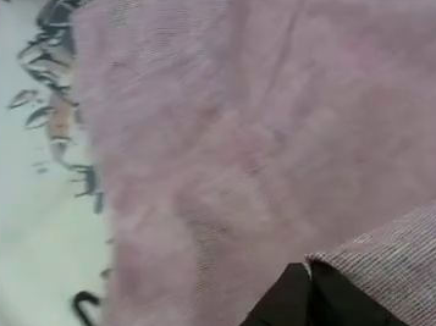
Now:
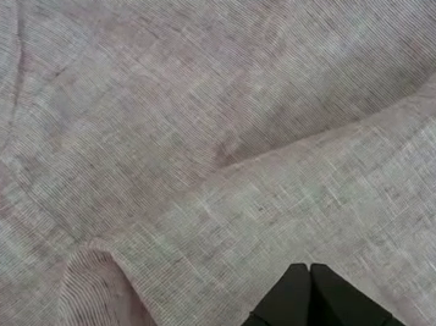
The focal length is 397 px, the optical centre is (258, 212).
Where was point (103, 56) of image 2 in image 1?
[353, 56]
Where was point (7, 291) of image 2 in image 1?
[244, 238]
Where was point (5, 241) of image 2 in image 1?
[249, 195]
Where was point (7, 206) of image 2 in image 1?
[257, 167]
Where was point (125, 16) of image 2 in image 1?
[385, 23]
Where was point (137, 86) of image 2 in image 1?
[379, 86]
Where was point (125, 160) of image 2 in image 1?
[358, 149]
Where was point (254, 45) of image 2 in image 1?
out of view
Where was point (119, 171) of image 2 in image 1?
[352, 157]
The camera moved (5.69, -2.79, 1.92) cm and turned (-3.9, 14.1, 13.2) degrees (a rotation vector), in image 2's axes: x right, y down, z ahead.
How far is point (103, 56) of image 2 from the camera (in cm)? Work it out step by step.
In image 1: (353, 56)
Lens distortion: small
Without the rotation = (353, 56) rotated by (3.9, -14.1, -13.2) degrees = (214, 20)
Parallax in x = 214 - 103 = 111 px
Pixels from centre = 214 - 258 = -44 px
Depth = (focal length × move right - pixels from centre × move ahead) / parallax = (397 × 5.69 - (-44) × 1.92) / 111 = (2258.93 - (-84.48)) / 111 = 2343.41 / 111 = 21.1 cm
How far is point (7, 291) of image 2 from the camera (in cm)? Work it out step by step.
In image 1: (244, 238)
Lens distortion: small
Without the rotation = (244, 238) rotated by (3.9, -14.1, -13.2) degrees = (148, 226)
Parallax in x = 148 - 7 = 141 px
Pixels from centre = 148 - 258 = -110 px
Depth = (focal length × move right - pixels from centre × move ahead) / parallax = (397 × 5.69 - (-110) × 1.92) / 141 = (2258.93 - (-211.2)) / 141 = 2470.13 / 141 = 17.5 cm
